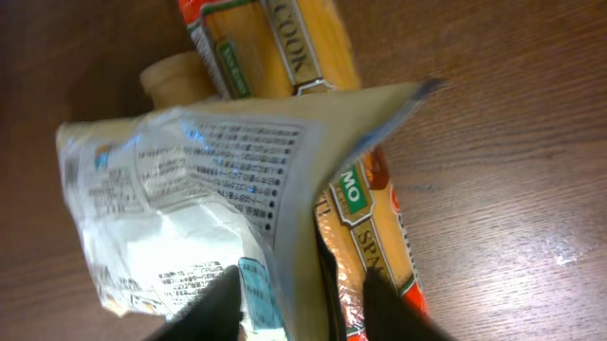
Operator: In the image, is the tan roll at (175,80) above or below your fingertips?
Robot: above
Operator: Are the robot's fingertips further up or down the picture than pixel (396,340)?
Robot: up
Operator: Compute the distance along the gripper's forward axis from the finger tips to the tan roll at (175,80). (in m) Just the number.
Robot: 0.116
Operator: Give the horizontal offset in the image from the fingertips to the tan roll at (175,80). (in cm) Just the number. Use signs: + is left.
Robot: +7.5
